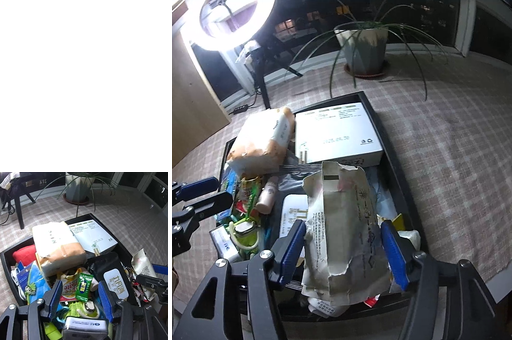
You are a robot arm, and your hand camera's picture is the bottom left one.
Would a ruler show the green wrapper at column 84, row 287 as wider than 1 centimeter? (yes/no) yes
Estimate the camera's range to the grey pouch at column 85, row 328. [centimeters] It's roughly 11.2 centimeters from the lens.
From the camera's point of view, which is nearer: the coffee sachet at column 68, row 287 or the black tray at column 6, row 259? The coffee sachet is nearer.
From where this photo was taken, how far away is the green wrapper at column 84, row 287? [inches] Close to 6.4 inches.
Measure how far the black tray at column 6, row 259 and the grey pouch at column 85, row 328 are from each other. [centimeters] Around 23.6 centimeters.
